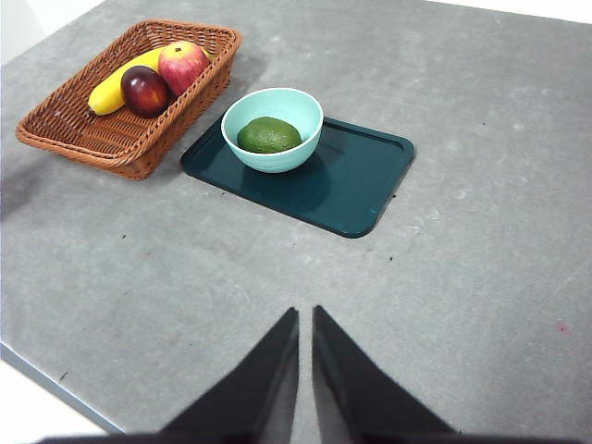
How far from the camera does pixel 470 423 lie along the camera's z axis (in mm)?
330

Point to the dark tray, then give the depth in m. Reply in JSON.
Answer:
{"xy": [356, 190], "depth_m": 0.485}

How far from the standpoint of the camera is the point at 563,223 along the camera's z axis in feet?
1.424

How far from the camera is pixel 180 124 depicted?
559 millimetres

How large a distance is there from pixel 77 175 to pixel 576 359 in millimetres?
591

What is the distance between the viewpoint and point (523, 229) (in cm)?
43.4

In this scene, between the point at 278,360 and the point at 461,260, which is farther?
the point at 461,260

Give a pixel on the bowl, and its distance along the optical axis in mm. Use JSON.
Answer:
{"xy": [278, 162], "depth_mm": 466}

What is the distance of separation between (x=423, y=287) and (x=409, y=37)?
455 millimetres

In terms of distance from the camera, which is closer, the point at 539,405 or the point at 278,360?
the point at 278,360

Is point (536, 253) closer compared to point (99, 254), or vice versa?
point (536, 253)

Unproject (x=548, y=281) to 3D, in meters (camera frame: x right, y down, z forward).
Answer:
(0.232, 0.058, 0.396)

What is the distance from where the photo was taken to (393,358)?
36.6 cm

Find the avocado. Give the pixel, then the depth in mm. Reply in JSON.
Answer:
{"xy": [269, 136], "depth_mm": 481}

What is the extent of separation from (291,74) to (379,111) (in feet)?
0.533

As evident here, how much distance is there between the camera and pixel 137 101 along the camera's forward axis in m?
0.563

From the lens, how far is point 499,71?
599mm

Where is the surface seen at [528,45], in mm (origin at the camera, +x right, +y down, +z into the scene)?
(339, -264, 630)

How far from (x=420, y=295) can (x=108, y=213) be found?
371 mm

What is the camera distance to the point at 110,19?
32.16 inches
